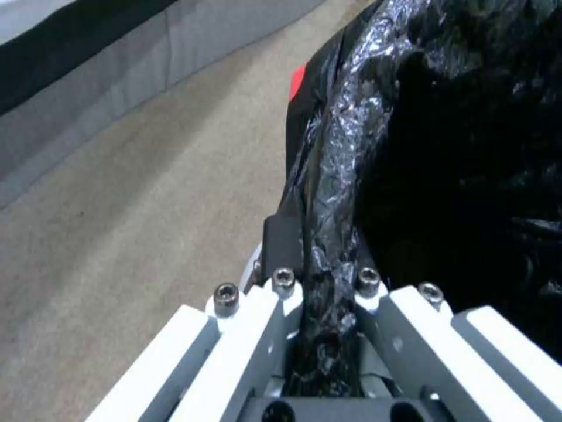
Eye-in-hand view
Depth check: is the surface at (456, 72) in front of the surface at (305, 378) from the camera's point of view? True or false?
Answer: False.
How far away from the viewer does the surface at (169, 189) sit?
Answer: Roughly 545 mm.
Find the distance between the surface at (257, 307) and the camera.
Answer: Roughly 84 mm.
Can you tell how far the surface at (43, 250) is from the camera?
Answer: Roughly 433 mm.
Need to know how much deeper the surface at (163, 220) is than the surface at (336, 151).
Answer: Roughly 405 mm.
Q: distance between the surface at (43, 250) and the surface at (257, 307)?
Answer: Roughly 500 mm.
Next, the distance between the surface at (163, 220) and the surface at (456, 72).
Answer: Roughly 477 mm.
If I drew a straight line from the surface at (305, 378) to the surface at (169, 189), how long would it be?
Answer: Roughly 507 mm.
